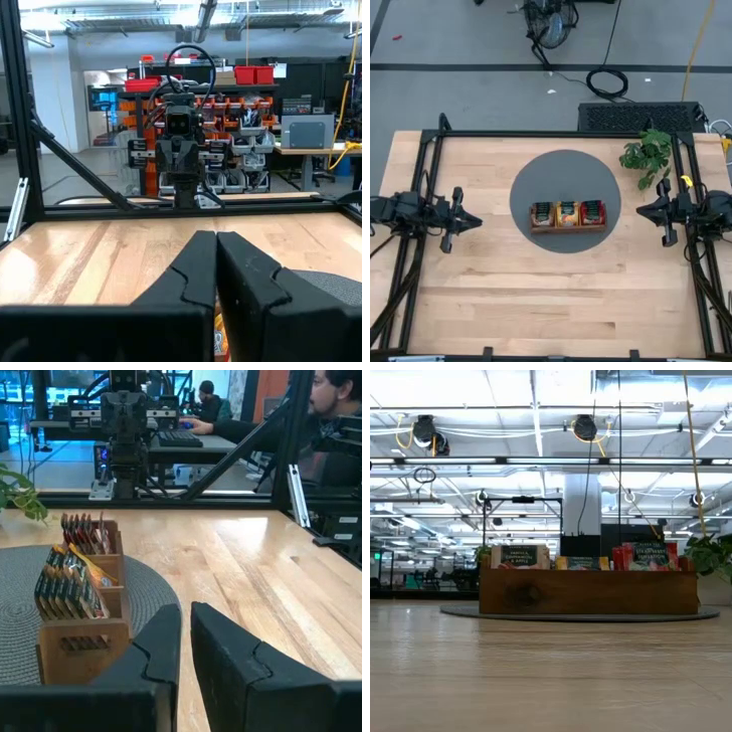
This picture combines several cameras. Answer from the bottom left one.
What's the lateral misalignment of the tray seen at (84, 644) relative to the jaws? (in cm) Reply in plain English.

The horizontal offset in the image from the tool tip to the tray seen at (84, 644) is 6.4 cm to the left.

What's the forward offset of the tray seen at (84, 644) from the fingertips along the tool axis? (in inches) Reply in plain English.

The remaining forward travel before the fingers are even with the tray seen at (84, 644) is 4.7 in.

